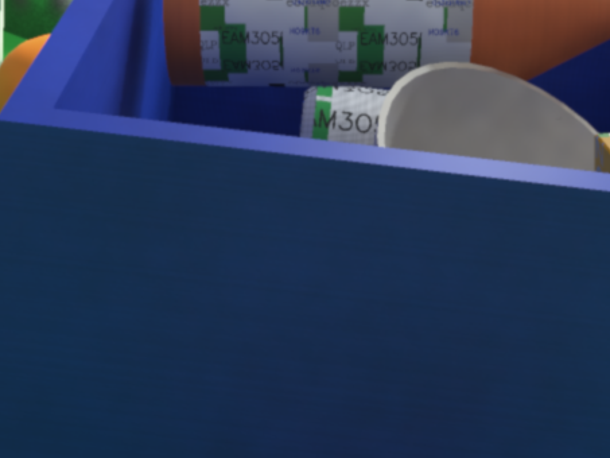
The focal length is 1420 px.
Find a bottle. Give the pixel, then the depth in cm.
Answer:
(391, 11), 57.8 cm

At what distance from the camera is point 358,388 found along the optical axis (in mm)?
434

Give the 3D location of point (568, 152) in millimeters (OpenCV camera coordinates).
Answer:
(113, -32, 603)

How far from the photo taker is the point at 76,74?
449 millimetres

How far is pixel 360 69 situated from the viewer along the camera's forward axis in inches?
23.36

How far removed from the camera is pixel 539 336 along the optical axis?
0.424 m

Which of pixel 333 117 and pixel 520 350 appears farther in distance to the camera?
pixel 333 117

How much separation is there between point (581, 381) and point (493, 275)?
0.046 m

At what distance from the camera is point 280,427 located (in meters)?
0.441

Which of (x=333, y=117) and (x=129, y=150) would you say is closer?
(x=129, y=150)

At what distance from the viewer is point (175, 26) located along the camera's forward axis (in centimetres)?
58.2

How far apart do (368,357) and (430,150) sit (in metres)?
0.178

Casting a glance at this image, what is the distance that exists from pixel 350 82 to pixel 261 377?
0.204m

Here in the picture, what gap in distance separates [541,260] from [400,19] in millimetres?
193

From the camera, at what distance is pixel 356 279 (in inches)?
16.46

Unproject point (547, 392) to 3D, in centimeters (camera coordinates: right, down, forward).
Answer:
(7.4, 5.0, 43.2)

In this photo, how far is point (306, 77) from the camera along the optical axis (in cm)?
60.0
